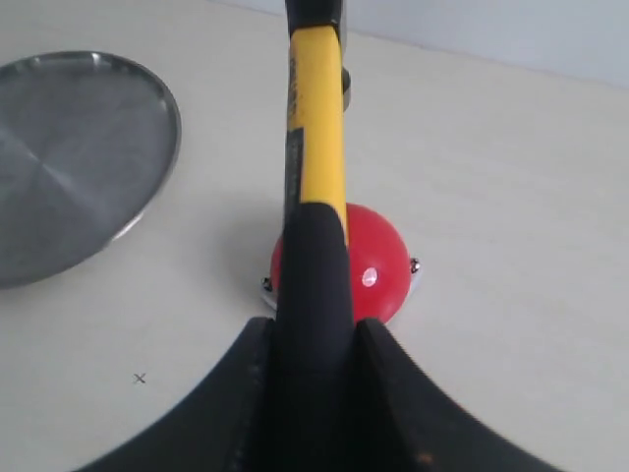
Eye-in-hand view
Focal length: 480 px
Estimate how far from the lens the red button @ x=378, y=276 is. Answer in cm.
Around 30.0 cm
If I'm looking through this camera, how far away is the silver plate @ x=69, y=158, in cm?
Around 44.2 cm
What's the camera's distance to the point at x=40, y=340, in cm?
Around 35.4 cm
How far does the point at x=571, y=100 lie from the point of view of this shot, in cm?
Around 46.0 cm
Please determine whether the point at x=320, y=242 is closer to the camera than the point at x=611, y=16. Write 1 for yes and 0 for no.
1
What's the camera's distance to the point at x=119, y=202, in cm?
Around 41.1 cm
